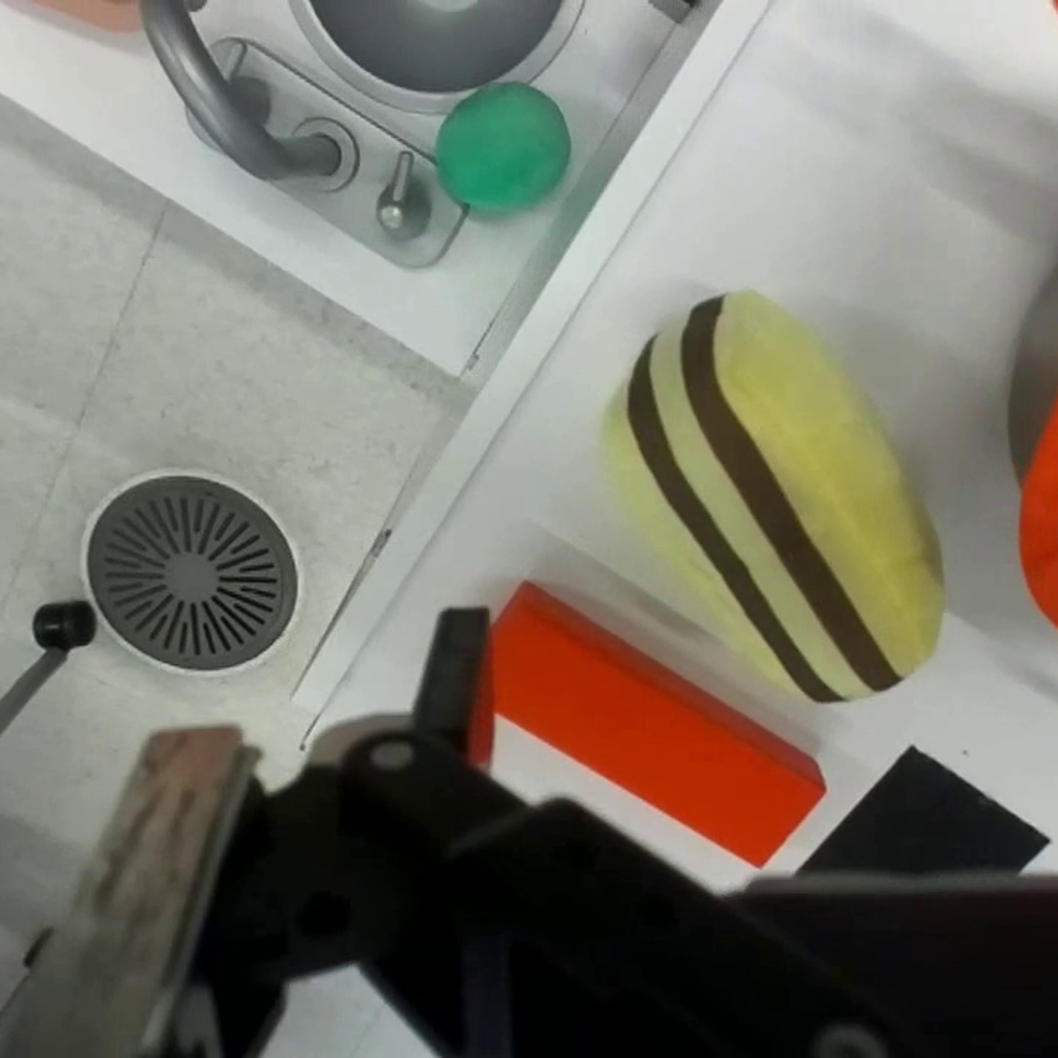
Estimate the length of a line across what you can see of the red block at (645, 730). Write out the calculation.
Real size ≈ 3.2 cm
Endpoints: (612, 783), (678, 678)
Size in pixels = √((678 - 612)² + (783 - 678)²) = 124 px
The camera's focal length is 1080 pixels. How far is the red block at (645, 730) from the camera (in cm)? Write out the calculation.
Depth = focal length × real size / size in pixels = 1080 × 3.2 / 124 = 27.9 cm
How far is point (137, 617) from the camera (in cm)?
119.3
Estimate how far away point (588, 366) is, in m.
0.249
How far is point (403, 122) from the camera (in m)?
0.595
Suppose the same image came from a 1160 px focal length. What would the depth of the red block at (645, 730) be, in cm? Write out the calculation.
Depth = focal length × real size / size in pixels = 1160 × 3.2 / 124 = 29.9 cm
